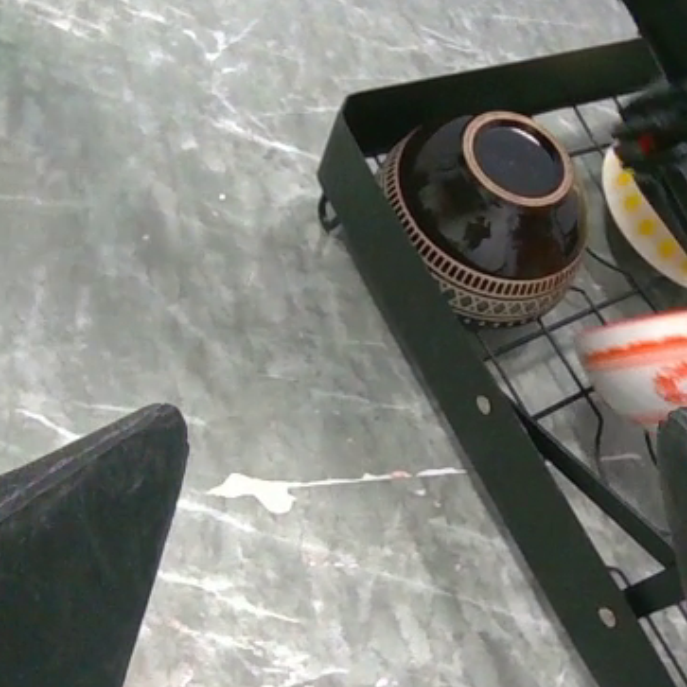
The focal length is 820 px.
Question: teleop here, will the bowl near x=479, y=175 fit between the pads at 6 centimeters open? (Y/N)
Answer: N.

